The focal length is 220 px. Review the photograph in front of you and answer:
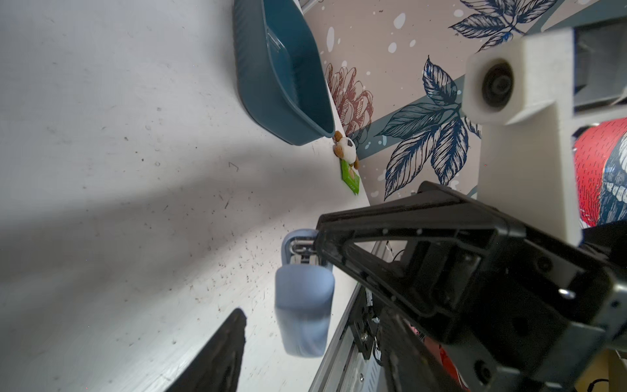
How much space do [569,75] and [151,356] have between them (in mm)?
247

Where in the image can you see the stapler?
(304, 305)

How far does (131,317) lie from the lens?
0.134 m

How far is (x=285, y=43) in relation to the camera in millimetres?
432

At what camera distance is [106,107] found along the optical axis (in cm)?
15.4

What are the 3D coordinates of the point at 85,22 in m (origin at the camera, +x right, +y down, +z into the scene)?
(-0.163, -0.113, 0.158)

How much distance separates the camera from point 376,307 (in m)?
0.404

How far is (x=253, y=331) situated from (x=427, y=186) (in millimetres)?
189

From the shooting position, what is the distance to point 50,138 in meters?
0.126

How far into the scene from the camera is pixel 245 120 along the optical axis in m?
0.280

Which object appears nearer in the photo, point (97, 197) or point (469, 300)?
point (469, 300)

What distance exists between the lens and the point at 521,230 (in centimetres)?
9.4

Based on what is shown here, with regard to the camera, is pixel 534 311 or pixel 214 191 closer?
pixel 534 311

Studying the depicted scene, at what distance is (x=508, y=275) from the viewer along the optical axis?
9.7 centimetres

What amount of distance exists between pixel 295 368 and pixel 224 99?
0.949 feet

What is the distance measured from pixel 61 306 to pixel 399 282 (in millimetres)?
177

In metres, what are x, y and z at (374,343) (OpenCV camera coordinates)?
(0.110, 0.251, 0.388)

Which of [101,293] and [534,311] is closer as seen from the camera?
[534,311]
